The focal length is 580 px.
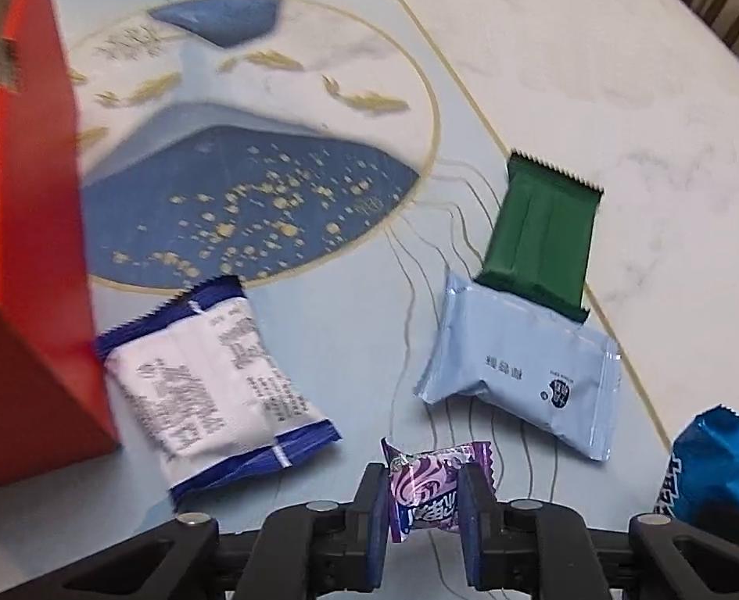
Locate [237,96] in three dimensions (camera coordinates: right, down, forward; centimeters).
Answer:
(-7.4, -11.2, 30.3)

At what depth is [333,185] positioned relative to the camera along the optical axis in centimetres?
27.6

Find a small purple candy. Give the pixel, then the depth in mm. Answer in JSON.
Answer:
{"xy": [432, 483], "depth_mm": 138}

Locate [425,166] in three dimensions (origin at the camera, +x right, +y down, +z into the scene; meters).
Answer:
(0.027, -0.068, 0.290)

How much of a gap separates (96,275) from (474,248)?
0.559 ft

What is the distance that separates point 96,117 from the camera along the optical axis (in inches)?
11.26

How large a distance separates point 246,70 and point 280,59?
22 millimetres

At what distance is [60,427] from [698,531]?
6.91 inches

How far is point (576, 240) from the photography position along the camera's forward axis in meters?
0.264

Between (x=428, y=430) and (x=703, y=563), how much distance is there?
5.78 inches

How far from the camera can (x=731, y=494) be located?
5.64 inches

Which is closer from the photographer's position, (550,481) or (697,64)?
(550,481)

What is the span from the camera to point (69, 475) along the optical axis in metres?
0.191

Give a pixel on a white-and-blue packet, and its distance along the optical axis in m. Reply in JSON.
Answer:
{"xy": [214, 377], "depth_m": 0.201}

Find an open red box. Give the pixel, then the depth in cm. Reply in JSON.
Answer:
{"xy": [30, 255], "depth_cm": 14.7}

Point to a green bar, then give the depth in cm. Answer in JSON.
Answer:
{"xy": [543, 235], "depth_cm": 25.8}

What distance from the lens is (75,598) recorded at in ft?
0.206

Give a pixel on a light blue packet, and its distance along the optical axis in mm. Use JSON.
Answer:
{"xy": [523, 365], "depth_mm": 216}

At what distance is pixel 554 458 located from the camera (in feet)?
0.709

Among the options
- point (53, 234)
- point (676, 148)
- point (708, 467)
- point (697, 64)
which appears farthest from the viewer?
point (697, 64)

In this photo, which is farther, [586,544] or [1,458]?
[1,458]

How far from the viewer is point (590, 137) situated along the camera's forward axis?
321mm
